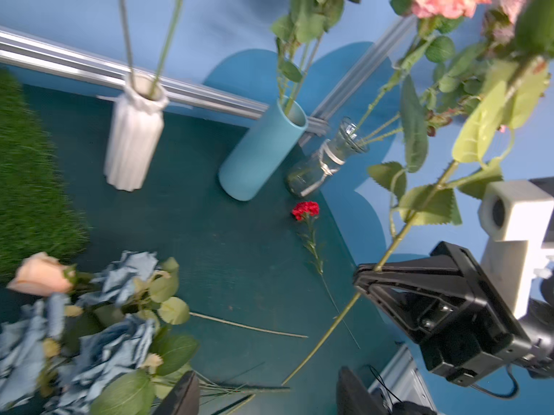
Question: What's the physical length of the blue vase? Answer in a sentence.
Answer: I make the blue vase about 218 mm.

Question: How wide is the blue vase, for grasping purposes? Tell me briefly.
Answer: 84 mm, roughly.

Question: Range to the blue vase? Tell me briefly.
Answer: Roughly 470 mm.

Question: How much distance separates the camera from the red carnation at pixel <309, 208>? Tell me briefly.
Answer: 618 mm from the camera.

